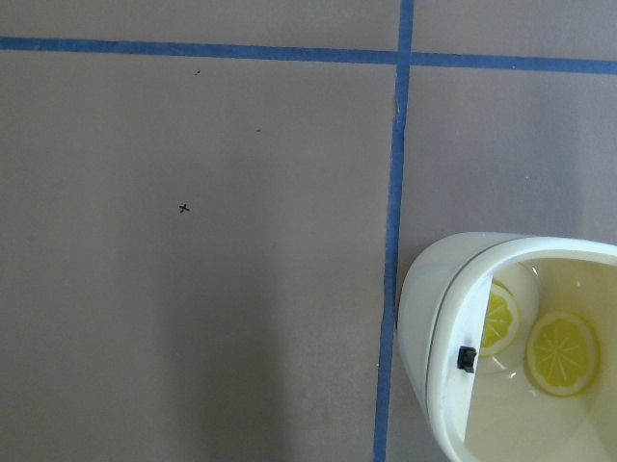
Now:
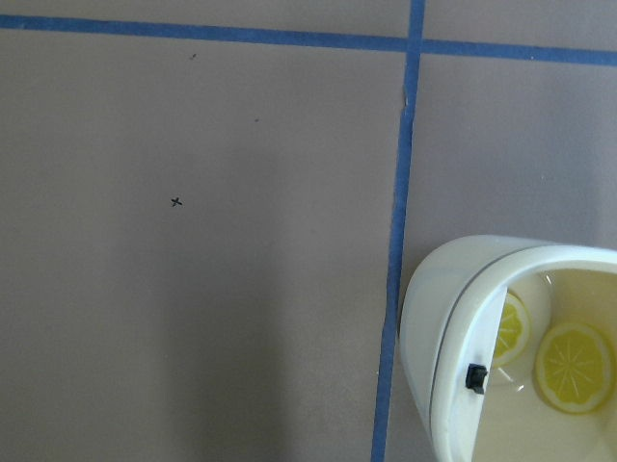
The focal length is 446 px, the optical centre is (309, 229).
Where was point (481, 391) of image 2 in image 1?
[471, 370]
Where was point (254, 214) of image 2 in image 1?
[258, 218]
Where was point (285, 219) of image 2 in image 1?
[288, 223]
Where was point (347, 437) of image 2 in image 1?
[351, 427]
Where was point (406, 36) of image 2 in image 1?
[396, 49]
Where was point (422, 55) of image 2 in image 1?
[412, 67]
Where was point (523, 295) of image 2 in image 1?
[511, 286]
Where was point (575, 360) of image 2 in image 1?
[561, 347]
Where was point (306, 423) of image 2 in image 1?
[311, 414]
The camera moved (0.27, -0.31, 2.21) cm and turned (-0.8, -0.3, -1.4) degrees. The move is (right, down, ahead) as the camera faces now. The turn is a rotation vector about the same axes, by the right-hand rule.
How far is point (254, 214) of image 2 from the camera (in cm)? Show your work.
Match in image 1: (258, 218)
Lens distortion: small
Corrected for the turn = (258, 218) rotated by (0.8, 0.3, 1.4) degrees = (261, 211)
Shift in x = 261 − 254 = 7 px, too small to triangulate
Estimated depth ≈ 33.4 cm
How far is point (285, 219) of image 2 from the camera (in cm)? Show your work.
Match in image 1: (288, 223)
Lens distortion: small
Corrected for the turn = (288, 223) rotated by (0.8, 0.3, 1.4) degrees = (291, 216)
Shift in x = 291 − 285 = 6 px, too small to triangulate
Estimated depth ≈ 33.4 cm
